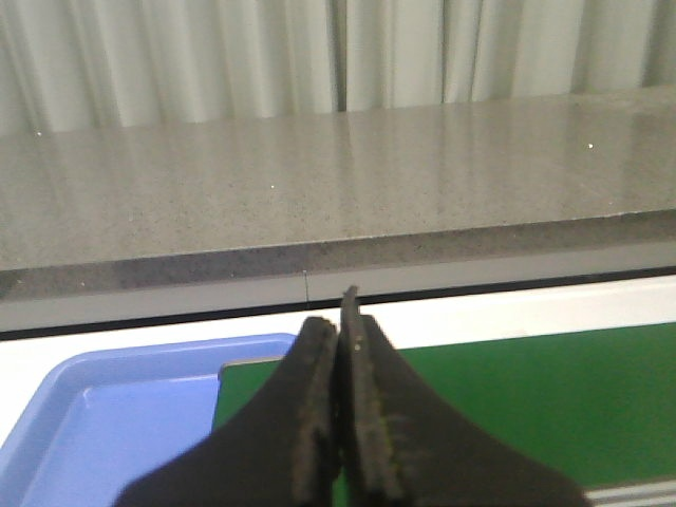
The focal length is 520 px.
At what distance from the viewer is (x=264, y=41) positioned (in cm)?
113.0

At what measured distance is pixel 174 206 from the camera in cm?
72.1

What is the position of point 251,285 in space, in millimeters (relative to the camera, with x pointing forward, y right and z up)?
(622, -104, -67)

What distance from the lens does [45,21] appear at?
1.050m

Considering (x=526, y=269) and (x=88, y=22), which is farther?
(x=88, y=22)

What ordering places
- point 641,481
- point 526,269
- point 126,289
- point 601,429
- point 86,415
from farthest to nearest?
point 526,269
point 126,289
point 86,415
point 601,429
point 641,481

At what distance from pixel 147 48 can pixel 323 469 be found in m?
1.217

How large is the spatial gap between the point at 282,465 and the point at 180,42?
118.6cm

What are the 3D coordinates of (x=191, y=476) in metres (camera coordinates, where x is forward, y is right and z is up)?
(0.060, -0.017, -0.028)

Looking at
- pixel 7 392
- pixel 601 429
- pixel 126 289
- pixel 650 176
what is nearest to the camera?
pixel 601 429

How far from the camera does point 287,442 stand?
0.067 m

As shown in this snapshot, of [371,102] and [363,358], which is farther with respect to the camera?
[371,102]

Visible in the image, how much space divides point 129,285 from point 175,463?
583 mm

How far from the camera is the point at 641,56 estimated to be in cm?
120.6

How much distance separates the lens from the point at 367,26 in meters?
1.152

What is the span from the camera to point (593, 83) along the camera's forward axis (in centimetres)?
126.9

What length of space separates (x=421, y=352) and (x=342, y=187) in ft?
1.187

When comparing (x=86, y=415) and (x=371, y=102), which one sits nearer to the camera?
(x=86, y=415)

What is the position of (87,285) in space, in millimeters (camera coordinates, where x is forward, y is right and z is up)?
(595, -287, -64)

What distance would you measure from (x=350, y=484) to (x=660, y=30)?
1426mm

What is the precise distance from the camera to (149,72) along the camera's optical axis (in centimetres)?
115.7

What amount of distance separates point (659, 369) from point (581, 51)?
100.7 cm

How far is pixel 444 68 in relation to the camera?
3.940 feet
